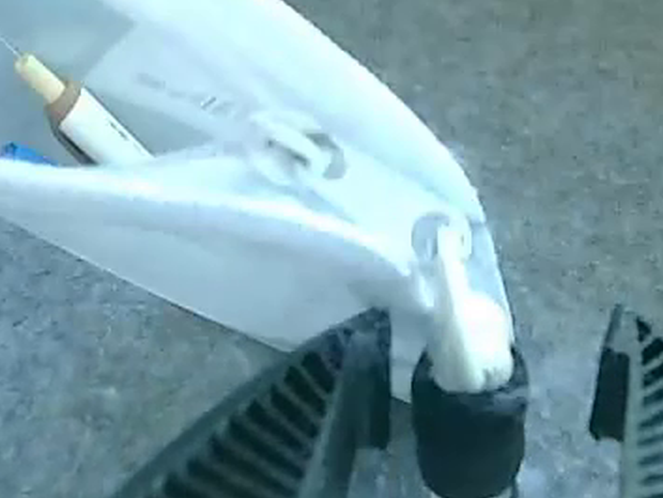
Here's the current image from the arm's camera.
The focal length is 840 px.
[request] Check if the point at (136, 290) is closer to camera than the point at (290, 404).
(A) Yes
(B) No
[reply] B
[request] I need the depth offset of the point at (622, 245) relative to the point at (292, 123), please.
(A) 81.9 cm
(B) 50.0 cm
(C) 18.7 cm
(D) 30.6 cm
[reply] C
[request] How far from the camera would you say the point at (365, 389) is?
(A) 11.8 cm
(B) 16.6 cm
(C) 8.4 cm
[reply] A
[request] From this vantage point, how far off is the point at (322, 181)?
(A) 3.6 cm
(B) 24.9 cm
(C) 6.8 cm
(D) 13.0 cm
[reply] D
